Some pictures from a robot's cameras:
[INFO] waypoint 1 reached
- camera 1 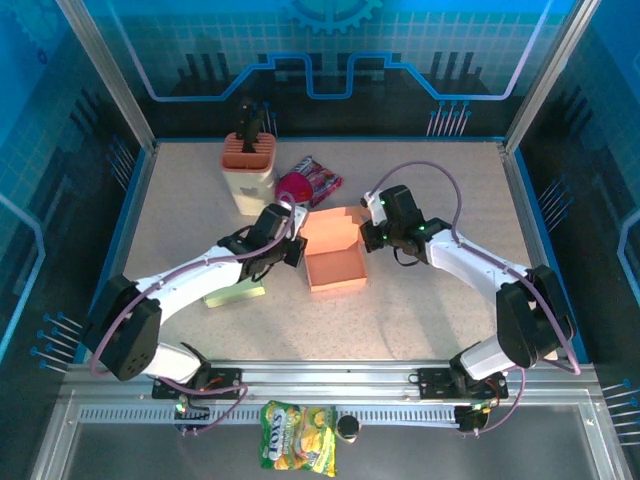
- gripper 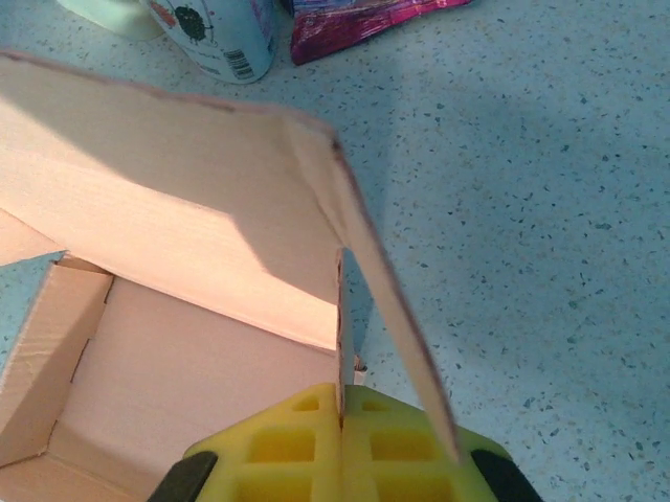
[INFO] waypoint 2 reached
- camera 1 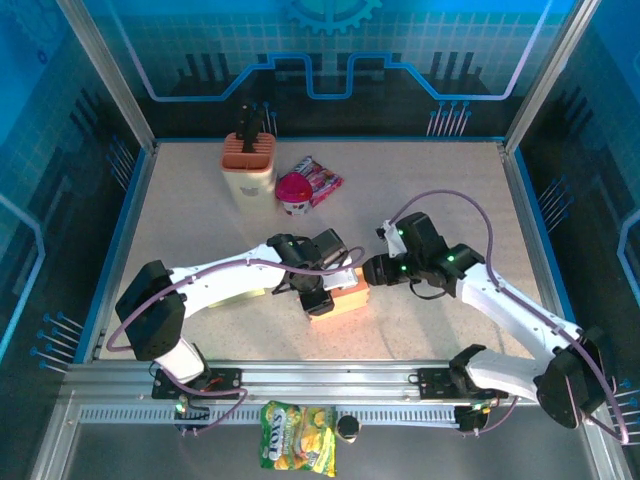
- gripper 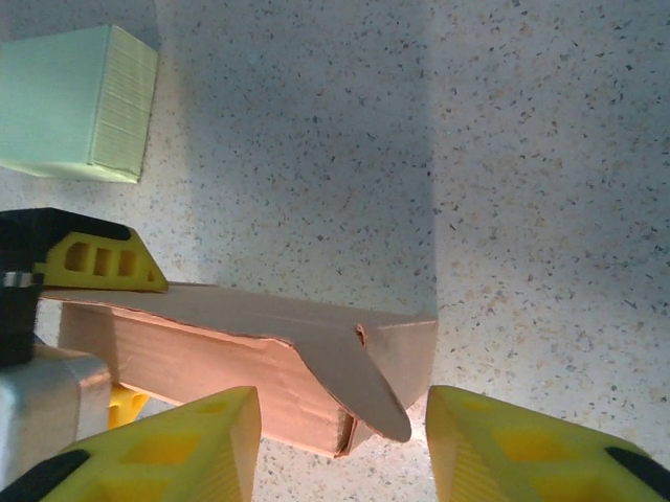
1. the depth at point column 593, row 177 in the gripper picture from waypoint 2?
around 18.9 cm
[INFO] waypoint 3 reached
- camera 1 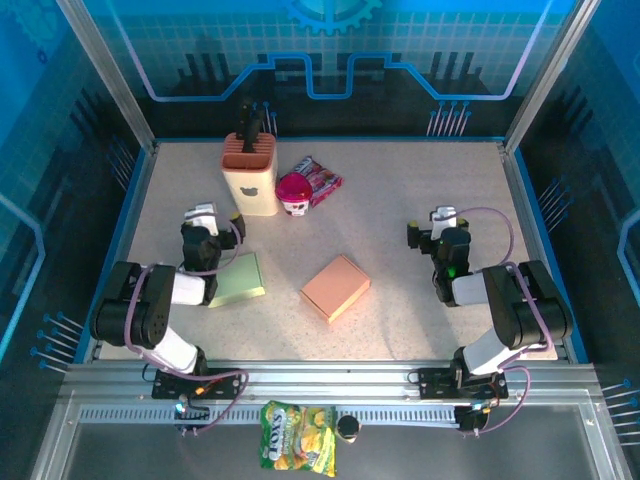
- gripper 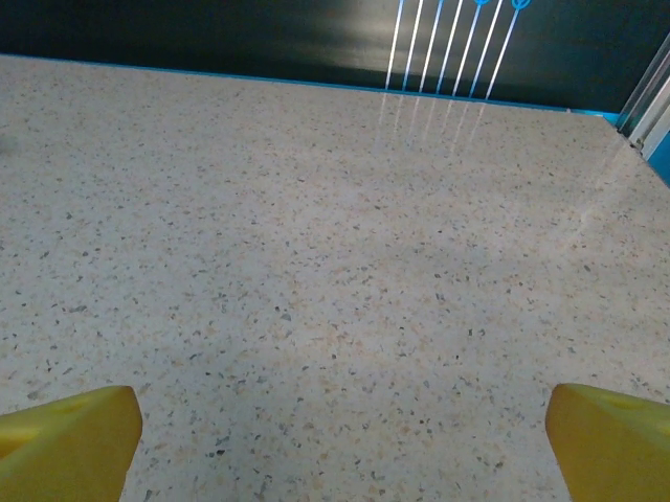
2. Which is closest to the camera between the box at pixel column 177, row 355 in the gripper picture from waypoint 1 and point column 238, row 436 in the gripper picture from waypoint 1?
point column 238, row 436 in the gripper picture from waypoint 1
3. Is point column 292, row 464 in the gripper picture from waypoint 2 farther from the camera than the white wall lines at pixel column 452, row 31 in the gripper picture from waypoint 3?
no
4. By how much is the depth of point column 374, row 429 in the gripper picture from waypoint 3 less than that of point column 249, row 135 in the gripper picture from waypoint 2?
10.6 cm
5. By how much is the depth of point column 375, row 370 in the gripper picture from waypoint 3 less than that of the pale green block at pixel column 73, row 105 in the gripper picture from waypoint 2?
10.4 cm
